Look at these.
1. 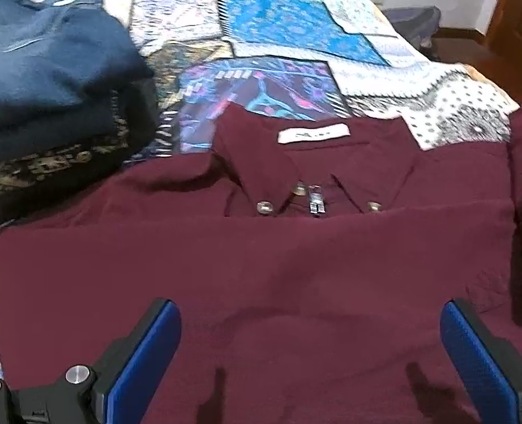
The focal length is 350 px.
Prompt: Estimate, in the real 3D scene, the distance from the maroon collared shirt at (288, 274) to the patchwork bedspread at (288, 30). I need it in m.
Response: 0.481 m

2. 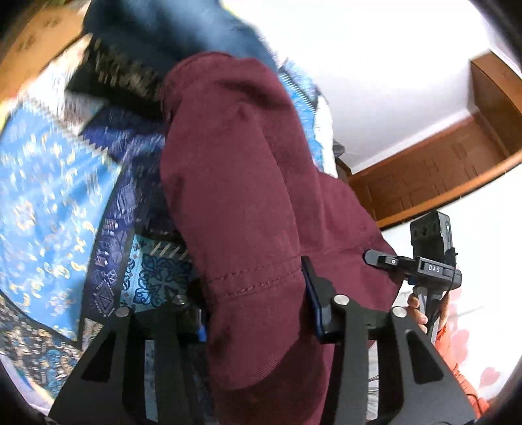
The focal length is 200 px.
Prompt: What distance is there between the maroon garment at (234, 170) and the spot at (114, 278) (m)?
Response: 0.151 m

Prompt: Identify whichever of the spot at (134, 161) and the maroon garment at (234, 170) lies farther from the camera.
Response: the spot at (134, 161)

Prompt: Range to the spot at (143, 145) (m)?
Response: 0.202 m

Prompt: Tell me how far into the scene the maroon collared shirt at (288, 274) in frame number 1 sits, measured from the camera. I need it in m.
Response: 0.227 m

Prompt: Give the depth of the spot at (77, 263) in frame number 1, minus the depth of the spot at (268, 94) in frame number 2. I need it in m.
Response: 0.119 m

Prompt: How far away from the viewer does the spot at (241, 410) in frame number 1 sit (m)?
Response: 0.159 m

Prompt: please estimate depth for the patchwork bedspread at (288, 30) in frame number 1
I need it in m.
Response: 0.549 m

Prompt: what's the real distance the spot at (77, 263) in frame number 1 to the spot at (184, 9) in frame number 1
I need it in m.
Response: 0.510 m

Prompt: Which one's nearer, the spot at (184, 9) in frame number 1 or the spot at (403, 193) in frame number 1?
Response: the spot at (403, 193) in frame number 1

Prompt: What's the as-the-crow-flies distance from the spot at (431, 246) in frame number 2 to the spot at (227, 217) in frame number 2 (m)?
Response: 0.279 m

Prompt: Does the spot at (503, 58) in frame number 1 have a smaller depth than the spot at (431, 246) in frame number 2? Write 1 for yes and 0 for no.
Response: 0

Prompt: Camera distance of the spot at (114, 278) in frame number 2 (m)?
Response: 0.139 m

